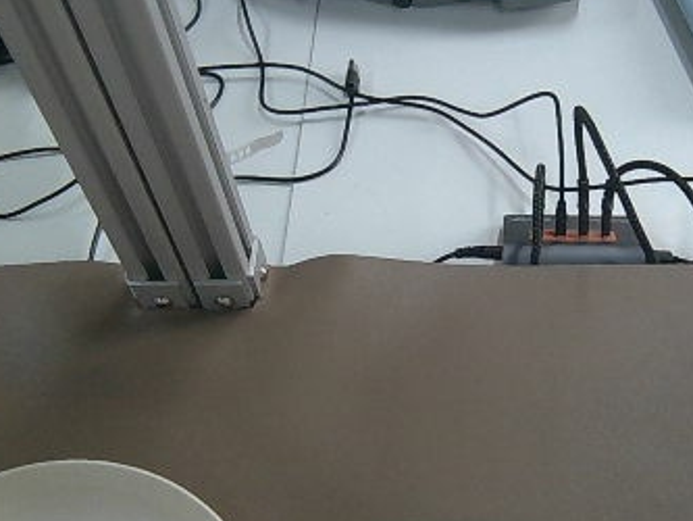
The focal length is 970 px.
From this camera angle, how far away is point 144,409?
505 millimetres

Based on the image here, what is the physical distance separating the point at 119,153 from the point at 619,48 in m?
0.473

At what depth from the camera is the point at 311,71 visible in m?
0.796

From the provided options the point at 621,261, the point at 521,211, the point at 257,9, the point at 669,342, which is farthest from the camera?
the point at 257,9

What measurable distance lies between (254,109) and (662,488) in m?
0.460

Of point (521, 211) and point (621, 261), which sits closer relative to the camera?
point (621, 261)

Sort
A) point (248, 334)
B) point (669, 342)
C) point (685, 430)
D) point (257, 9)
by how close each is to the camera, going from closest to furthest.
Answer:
point (685, 430) → point (669, 342) → point (248, 334) → point (257, 9)

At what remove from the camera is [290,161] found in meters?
0.741

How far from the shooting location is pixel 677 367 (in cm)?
48.0

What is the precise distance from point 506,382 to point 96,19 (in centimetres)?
25.3

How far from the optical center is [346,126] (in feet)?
2.479

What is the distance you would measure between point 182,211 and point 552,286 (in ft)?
0.648

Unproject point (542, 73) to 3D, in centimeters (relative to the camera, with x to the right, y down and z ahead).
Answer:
(15.5, -14.8, 76.5)

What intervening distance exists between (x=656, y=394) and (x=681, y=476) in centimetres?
4.5

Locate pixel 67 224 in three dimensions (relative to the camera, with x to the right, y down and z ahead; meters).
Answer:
(-0.199, -0.025, 0.731)

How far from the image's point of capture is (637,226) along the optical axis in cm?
52.6

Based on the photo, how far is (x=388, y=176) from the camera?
72.0cm

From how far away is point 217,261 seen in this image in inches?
20.09

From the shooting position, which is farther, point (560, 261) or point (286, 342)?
point (560, 261)

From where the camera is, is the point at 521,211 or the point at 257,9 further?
the point at 257,9

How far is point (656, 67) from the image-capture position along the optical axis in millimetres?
754

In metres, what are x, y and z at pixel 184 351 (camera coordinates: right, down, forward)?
(-0.085, 0.048, 0.523)

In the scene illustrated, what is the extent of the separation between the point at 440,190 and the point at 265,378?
0.830 feet
